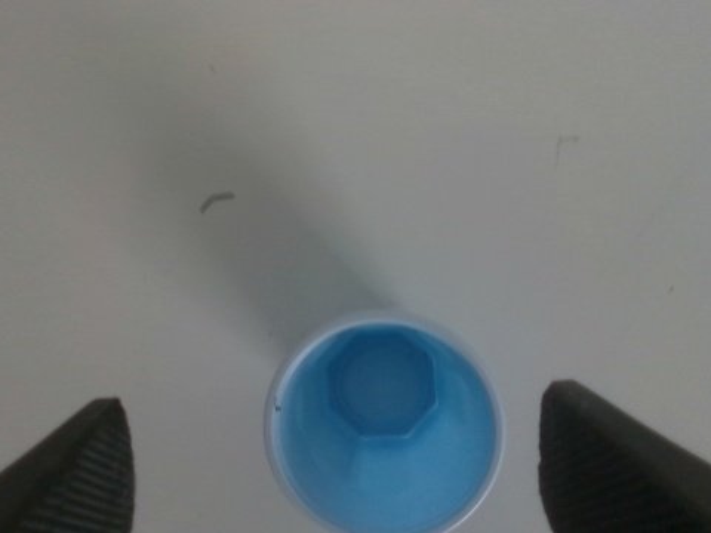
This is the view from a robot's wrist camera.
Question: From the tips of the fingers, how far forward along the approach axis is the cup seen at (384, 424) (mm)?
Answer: 128 mm

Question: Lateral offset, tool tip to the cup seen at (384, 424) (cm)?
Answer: right: 2.1 cm

